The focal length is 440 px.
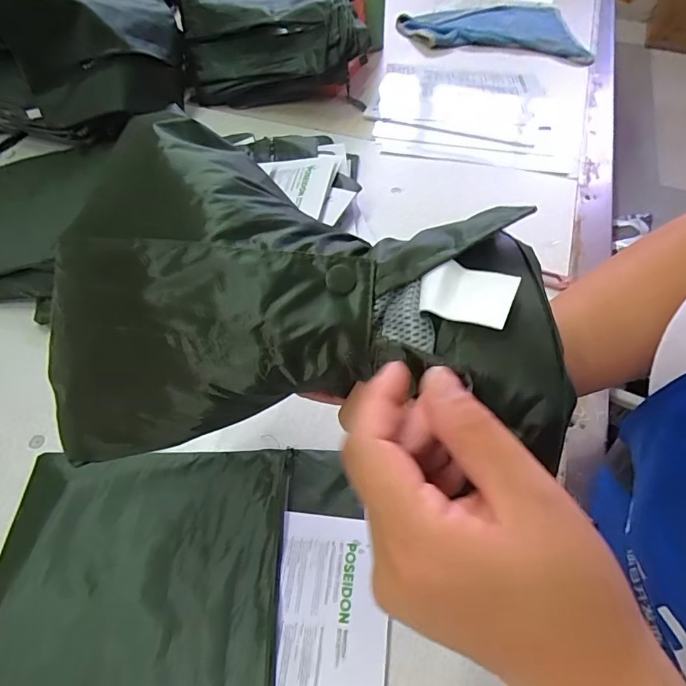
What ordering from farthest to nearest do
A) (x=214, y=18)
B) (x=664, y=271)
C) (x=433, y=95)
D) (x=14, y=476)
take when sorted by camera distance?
1. (x=433, y=95)
2. (x=214, y=18)
3. (x=14, y=476)
4. (x=664, y=271)

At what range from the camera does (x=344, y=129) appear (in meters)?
0.748

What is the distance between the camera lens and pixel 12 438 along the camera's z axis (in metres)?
0.431

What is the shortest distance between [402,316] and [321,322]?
1.48 inches

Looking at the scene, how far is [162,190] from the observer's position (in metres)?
0.224

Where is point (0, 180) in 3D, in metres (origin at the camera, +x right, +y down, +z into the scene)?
(-0.506, -0.240, 0.655)

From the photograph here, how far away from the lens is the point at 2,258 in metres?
0.553

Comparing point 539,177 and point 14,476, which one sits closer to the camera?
point 14,476

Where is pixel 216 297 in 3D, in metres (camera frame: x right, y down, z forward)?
(-0.059, -0.021, 0.208)

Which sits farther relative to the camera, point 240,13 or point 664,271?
point 240,13

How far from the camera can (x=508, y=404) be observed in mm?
193

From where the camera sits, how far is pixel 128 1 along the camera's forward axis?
63.2cm

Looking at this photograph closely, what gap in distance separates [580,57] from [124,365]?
1148 mm

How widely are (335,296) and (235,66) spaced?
2.318 ft

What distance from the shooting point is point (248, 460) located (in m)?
0.405

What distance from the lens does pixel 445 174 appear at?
675 mm

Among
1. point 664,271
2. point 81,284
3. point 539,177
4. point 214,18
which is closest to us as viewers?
point 81,284

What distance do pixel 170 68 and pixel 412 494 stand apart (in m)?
0.774

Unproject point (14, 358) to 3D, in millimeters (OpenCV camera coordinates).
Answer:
(-356, 17, 481)

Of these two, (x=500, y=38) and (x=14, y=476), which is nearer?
(x=14, y=476)

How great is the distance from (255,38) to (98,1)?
231mm

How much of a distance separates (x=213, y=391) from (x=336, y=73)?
705 millimetres

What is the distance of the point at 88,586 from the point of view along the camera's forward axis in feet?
1.128
